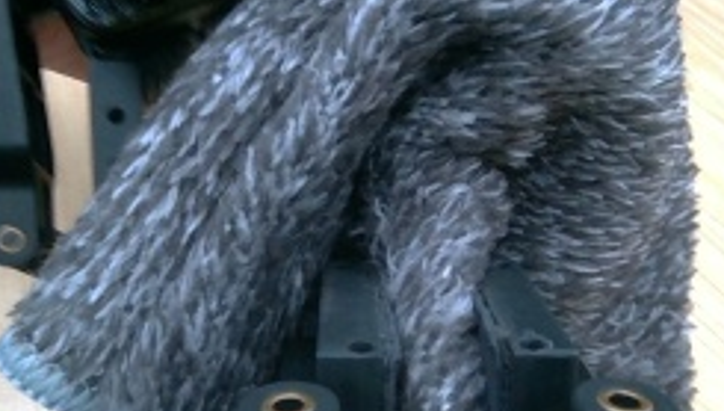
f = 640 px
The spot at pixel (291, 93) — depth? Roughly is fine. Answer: 3 in.
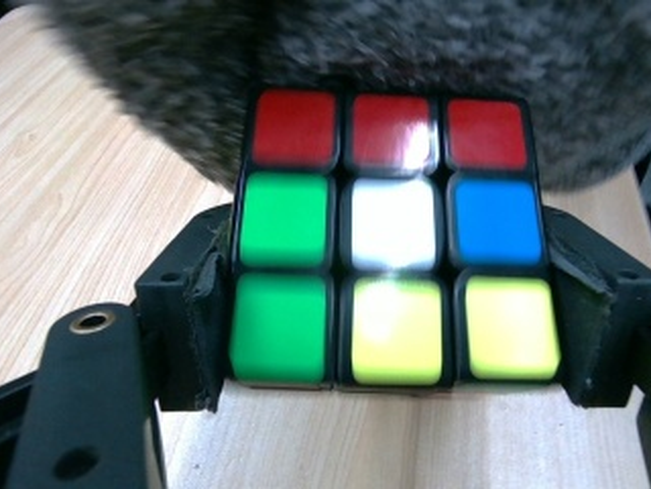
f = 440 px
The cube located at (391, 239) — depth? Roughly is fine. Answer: 3 in.
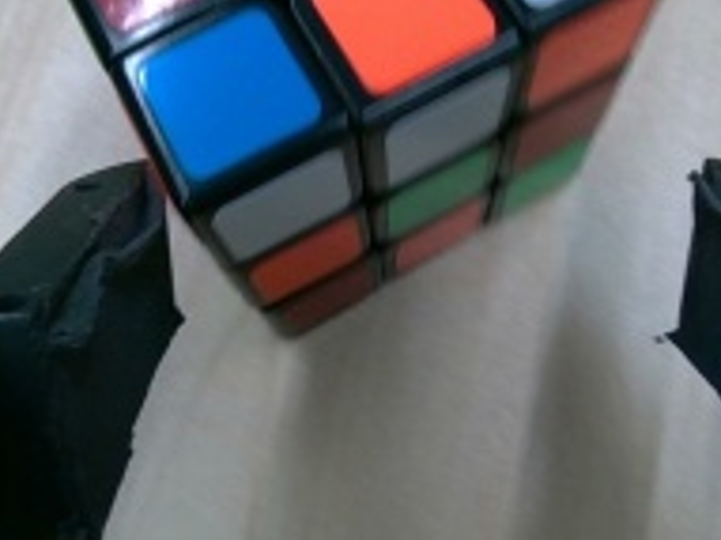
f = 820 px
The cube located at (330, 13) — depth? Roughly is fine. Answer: 3 in.
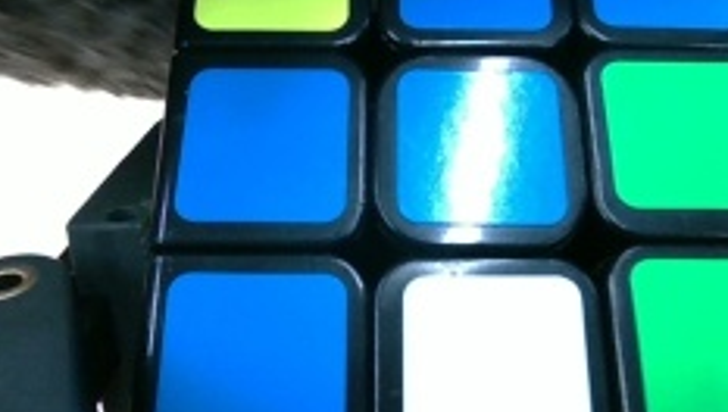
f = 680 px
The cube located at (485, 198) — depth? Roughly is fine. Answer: 3 in.
